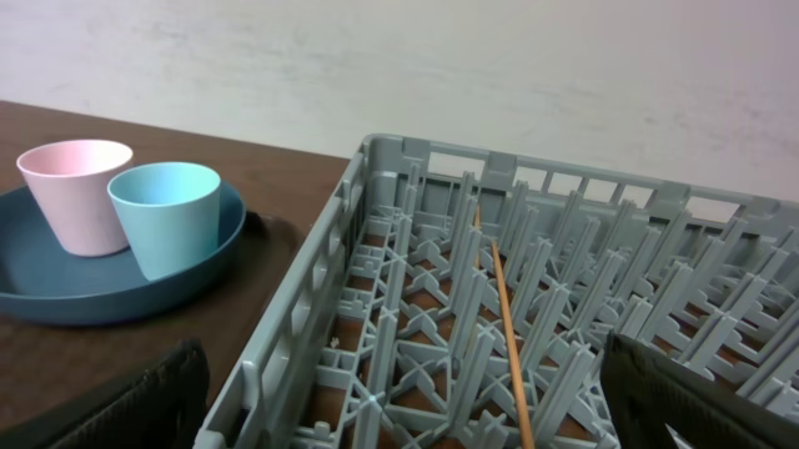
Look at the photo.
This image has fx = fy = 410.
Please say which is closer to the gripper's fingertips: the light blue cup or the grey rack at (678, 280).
the light blue cup
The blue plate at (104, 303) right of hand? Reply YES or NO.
NO
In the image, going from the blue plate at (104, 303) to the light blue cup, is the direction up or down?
up
